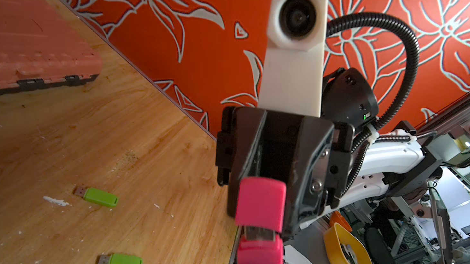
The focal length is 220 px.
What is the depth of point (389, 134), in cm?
34.0
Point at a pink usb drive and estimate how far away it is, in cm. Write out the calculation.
Position in the image: (258, 258)
Endpoints: (237, 255), (283, 256)
Span in the image = sqrt((283 - 237)^2 + (256 - 255)^2) = 46 px
True span ≈ 1.7 cm
Depth = focal length * true span / span in the image = 220 * 1.7 / 46 = 8.1 cm
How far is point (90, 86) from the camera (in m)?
0.446
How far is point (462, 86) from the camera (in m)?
0.607
